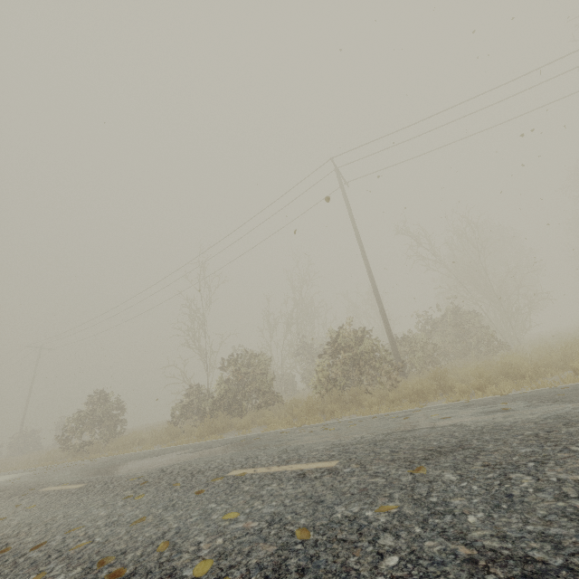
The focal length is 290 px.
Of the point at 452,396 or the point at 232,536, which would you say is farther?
the point at 452,396

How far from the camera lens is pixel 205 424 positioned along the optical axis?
35.4 feet

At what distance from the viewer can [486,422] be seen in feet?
11.0

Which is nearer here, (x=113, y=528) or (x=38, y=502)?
(x=113, y=528)

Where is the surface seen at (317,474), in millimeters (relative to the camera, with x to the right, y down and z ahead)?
(274, 1837, 2875)

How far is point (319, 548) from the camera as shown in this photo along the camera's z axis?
1.65 m

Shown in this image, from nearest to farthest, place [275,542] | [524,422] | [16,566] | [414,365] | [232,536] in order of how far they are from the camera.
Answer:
[275,542]
[232,536]
[16,566]
[524,422]
[414,365]

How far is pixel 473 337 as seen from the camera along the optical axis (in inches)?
573

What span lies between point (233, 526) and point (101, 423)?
741 inches

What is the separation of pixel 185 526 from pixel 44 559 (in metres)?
1.23

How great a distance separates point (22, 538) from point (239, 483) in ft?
7.70

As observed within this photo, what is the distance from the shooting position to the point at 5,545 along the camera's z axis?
9.78ft

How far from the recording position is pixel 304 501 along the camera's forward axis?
7.61 feet

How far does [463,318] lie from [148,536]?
17.2 metres

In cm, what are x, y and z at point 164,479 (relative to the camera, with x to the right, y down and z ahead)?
(-180, 274, 416)

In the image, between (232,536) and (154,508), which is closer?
(232,536)

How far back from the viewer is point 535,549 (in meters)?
1.27

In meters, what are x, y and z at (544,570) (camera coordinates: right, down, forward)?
(1.02, 1.12, 1.16)

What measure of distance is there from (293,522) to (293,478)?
953 mm

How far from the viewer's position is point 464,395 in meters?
7.05

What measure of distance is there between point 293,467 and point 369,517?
161cm

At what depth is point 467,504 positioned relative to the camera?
68.5 inches

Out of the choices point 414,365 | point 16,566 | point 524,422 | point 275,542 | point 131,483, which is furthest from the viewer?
point 414,365
